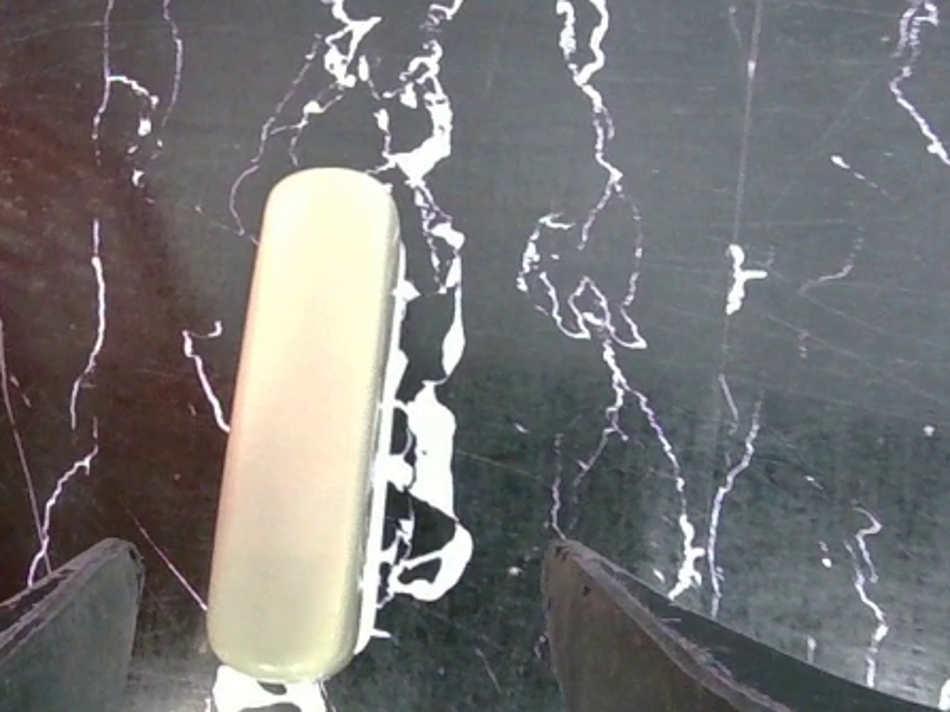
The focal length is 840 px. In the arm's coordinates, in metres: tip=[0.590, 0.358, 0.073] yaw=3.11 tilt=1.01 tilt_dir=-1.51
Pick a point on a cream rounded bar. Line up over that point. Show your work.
Cream rounded bar: at (298, 517)
Spot straight below the gripper: (348, 566)
Error right in the image ≈ -0.009 m
Error up in the image ≈ 0.010 m
Image right, in the arm's axes = (cos(yaw), sin(yaw)) = (cos(3.11), sin(3.11)) = (-1.000, 0.032)
Image up, in the arm's axes = (-sin(yaw), cos(yaw)) = (-0.032, -1.000)
Move = error right × image right + error up × image up = -0.009 × (-1.000, 0.032) + 0.010 × (-0.032, -1.000) = (0.009, -0.010) m
New position = tip + move = (0.590, 0.358) + (0.009, -0.010) = (0.599, 0.348) m
Length of the move = √(0.009² + (-0.010)²) = 0.013 m
Already lined up (within 0.02 m)? 0.013 < 0.02, so yes
